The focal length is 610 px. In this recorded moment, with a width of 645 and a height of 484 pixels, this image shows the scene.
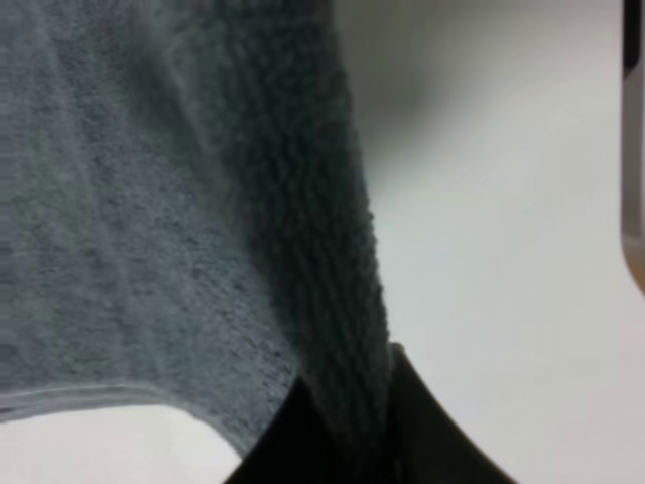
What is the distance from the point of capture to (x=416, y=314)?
225mm

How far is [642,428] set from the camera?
0.238 meters

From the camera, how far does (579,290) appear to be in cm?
22.1

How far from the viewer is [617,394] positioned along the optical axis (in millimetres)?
234

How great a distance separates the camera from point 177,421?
9.10 inches

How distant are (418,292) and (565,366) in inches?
2.47

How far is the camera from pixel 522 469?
244 mm

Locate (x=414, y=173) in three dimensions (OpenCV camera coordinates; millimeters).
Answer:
(31, -21, 206)

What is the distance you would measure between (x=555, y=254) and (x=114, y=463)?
18.4 centimetres

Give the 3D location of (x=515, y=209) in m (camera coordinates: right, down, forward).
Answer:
(0.067, -0.010, 0.211)

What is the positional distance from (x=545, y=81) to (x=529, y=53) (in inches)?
0.39

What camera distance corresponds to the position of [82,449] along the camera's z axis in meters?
0.240

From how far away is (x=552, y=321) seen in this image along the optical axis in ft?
0.738

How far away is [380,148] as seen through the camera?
203 millimetres

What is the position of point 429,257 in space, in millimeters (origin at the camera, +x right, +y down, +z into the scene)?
(39, 7, 219)

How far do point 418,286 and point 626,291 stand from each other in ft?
0.242

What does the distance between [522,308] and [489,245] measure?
28mm

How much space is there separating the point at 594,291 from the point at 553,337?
0.022m
